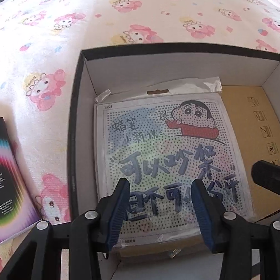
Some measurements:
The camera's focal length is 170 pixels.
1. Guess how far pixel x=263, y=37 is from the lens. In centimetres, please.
Approximately 31.3 centimetres.
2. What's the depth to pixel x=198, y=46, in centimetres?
Approximately 16.8 centimetres.
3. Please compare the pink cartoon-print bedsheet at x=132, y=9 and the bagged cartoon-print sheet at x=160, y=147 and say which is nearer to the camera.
The bagged cartoon-print sheet.
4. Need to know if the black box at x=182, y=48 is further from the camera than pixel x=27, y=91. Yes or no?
No.
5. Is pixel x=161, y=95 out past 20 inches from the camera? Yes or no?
No.
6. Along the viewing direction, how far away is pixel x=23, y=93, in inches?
Approximately 9.6 inches.
